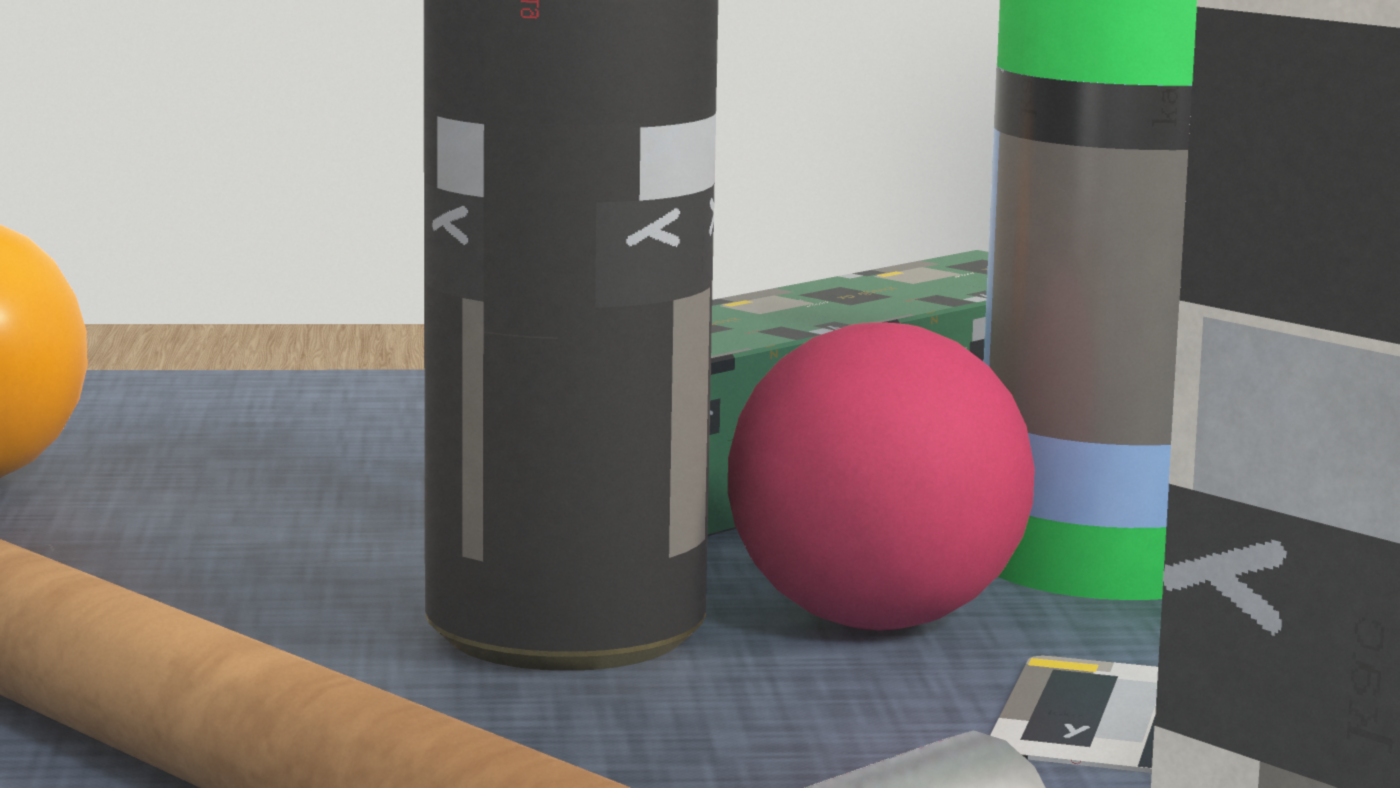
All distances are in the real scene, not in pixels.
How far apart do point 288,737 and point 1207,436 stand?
7.27 inches

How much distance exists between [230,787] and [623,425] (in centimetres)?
10.7

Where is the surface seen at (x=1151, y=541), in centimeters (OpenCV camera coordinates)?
(9.0, 2.9, 56.8)

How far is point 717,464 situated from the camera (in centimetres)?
60.6

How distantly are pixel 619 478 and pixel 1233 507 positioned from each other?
23.4 cm

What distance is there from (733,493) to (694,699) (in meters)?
0.048

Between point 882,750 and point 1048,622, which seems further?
point 1048,622

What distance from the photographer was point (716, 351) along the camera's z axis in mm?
607

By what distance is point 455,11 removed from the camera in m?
0.498

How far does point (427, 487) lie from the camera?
0.528 metres

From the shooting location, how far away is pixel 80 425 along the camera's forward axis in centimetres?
69.4

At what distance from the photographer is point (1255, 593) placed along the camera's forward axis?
286 millimetres

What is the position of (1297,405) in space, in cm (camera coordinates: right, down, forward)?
(5.8, 0.1, 27.9)

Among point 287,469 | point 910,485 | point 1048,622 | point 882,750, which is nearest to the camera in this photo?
point 882,750

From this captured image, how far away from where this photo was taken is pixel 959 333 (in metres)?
0.661

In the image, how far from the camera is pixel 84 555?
586mm

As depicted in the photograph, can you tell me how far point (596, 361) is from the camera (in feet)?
1.653

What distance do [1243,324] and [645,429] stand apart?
0.778 ft

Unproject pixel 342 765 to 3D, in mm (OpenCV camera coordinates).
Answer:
(-52, 54, 417)

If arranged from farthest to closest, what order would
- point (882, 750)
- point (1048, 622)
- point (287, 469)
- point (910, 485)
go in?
point (287, 469)
point (1048, 622)
point (910, 485)
point (882, 750)

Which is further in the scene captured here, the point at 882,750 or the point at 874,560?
the point at 874,560

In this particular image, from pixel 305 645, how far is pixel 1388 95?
30.8 cm
